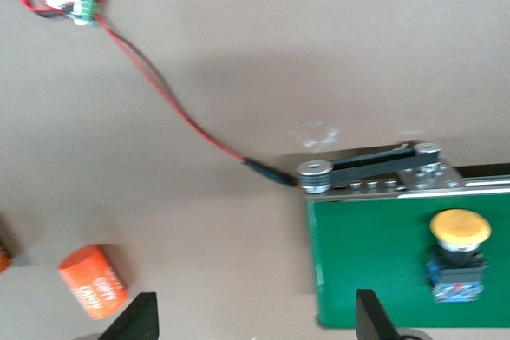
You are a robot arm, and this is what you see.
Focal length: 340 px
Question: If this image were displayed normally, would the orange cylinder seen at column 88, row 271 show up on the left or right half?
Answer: left

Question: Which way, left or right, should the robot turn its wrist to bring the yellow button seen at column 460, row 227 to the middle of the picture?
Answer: right

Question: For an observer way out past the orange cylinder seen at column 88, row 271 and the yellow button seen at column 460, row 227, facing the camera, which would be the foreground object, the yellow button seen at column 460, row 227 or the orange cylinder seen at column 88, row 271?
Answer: the orange cylinder

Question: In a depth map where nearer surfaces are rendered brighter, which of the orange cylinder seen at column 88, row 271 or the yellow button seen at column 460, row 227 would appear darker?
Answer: the orange cylinder

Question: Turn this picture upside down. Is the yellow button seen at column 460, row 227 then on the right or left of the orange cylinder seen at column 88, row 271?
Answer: left

